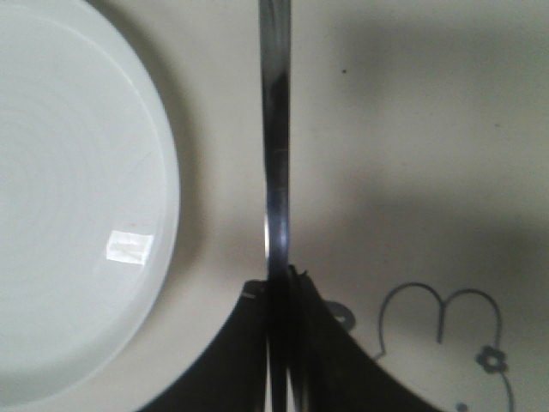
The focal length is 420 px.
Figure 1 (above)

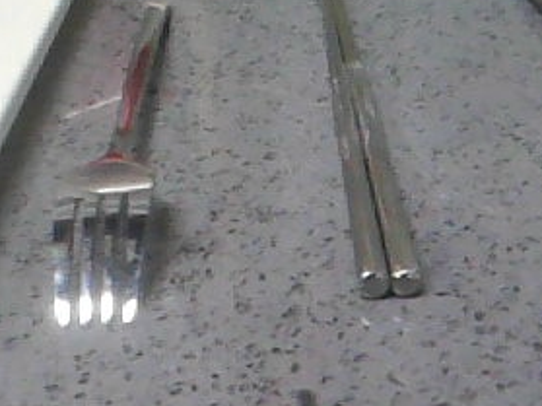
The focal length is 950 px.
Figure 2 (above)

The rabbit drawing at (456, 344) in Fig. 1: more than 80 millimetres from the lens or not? yep
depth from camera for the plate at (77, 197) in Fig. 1 189 millimetres
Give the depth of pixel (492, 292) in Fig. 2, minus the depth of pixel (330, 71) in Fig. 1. 36 millimetres
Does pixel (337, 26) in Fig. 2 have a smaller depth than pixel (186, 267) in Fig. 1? nope
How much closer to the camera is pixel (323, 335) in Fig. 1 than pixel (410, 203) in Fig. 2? 165 millimetres
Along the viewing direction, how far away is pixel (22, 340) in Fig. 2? 211 millimetres
